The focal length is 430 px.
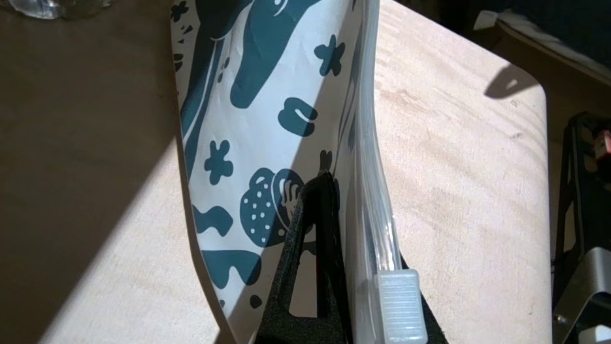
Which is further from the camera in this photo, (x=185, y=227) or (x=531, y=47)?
(x=531, y=47)

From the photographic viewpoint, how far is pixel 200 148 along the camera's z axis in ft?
0.51

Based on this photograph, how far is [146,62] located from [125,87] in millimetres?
19

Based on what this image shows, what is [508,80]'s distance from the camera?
291 mm

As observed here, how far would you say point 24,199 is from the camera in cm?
14.5

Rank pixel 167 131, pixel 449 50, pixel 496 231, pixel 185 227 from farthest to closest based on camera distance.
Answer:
pixel 449 50 > pixel 496 231 > pixel 167 131 > pixel 185 227

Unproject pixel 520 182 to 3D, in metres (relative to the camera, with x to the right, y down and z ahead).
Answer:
(0.120, 0.006, 0.241)

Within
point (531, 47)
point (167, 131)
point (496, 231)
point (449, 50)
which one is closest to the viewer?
point (167, 131)

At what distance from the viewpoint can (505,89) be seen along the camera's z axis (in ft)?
0.93

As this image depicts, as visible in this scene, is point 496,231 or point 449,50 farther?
point 449,50

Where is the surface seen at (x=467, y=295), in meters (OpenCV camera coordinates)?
(0.071, 0.055, 0.186)

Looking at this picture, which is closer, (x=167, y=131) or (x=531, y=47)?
(x=167, y=131)

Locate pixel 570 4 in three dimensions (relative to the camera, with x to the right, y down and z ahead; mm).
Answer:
(624, -393, 1039)

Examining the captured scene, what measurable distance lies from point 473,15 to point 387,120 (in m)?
1.03

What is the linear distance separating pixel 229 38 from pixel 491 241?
154 millimetres

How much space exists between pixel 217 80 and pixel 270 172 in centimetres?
4.2

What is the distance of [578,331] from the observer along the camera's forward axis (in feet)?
1.32

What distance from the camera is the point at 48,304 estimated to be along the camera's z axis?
0.13 metres

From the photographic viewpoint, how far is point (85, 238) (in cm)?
14.5

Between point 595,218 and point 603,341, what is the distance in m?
0.15

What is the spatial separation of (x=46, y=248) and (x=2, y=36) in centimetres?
10.3

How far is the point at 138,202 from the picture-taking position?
0.16 meters

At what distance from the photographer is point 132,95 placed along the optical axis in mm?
186
